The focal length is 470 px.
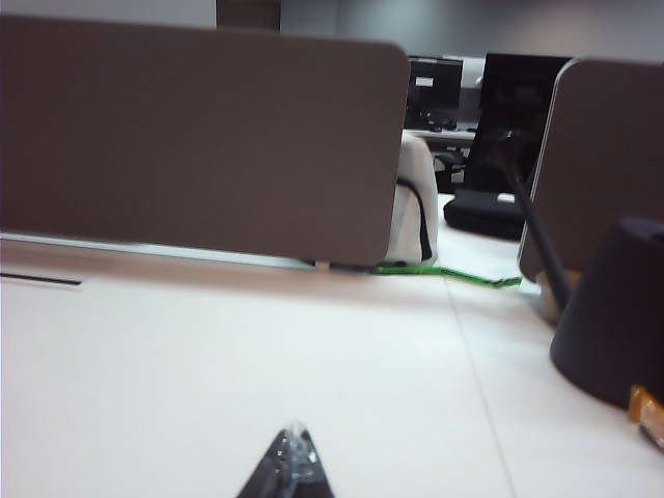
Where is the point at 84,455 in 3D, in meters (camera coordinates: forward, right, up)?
(0.365, -0.195, -0.161)

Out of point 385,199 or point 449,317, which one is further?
point 385,199

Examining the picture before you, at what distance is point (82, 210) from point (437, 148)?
327.0 cm

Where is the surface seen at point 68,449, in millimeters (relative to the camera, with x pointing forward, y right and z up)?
(369, -210, -158)

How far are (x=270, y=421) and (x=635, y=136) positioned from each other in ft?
1.979

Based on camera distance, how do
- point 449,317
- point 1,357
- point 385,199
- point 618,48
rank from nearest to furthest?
point 1,357 < point 449,317 < point 385,199 < point 618,48

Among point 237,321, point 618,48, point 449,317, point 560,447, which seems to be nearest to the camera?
point 560,447

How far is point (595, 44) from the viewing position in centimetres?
429.0

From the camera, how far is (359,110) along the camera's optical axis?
2.158 ft

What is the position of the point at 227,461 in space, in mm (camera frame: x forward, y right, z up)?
(372, -86, -168)

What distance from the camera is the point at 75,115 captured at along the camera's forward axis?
2.276 feet

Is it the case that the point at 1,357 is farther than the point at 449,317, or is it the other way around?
the point at 449,317

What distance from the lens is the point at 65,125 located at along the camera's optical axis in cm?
70.0

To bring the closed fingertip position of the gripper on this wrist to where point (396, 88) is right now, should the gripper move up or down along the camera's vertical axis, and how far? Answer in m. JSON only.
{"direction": "up", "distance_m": 0.253}

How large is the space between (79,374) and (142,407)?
8.9 centimetres

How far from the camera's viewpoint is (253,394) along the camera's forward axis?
451 mm

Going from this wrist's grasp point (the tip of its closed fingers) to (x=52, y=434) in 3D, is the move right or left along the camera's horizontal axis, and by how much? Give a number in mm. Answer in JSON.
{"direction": "left", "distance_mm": 222}

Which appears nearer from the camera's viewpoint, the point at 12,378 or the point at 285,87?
the point at 12,378

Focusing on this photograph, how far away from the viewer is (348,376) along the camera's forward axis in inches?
19.43

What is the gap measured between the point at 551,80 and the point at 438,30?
2.064 m

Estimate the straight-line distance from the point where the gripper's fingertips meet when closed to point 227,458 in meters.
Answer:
0.317

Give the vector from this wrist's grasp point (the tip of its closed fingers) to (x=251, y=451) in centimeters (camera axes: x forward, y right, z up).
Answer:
(28.7, -6.1, -12.8)

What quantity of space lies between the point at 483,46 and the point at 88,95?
14.886 ft

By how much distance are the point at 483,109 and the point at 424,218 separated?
2.604 metres

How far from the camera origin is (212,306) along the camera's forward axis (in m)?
0.614

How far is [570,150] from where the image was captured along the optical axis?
0.671m

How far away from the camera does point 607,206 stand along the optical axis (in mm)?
683
